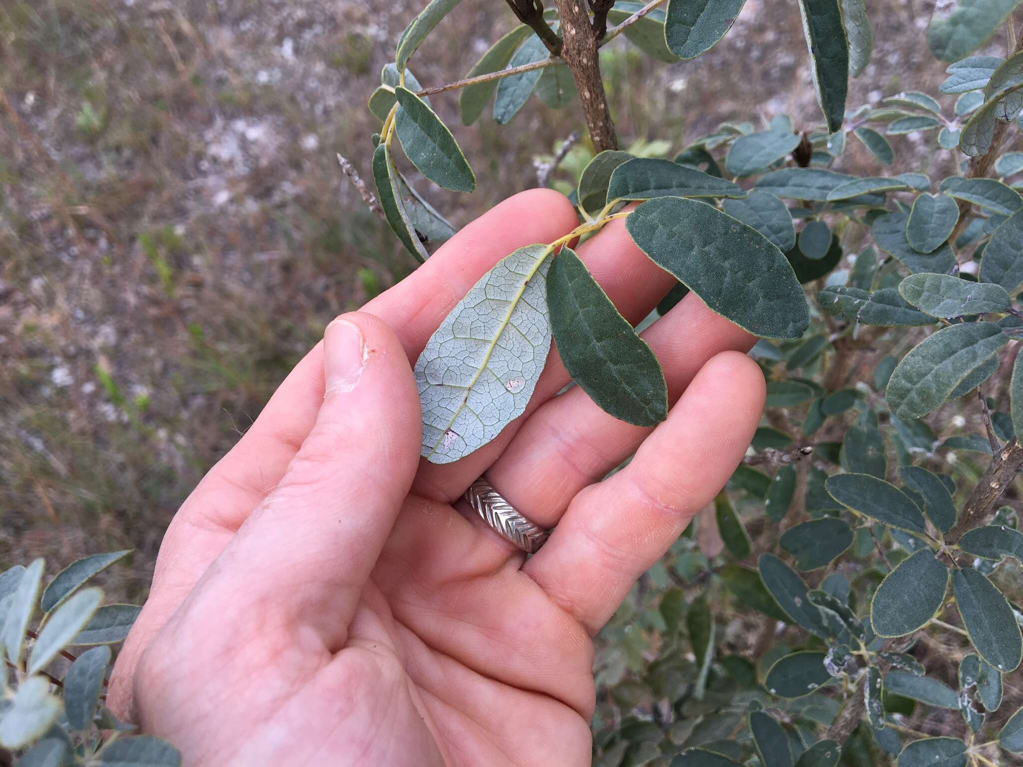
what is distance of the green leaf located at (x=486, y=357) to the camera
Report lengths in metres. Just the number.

0.203

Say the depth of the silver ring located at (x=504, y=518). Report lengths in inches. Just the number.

9.3

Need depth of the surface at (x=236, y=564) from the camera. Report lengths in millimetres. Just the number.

181

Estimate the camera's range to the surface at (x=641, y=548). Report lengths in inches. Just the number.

9.0

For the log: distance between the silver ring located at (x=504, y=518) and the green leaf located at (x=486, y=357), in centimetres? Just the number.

5.3

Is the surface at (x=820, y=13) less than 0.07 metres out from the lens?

No

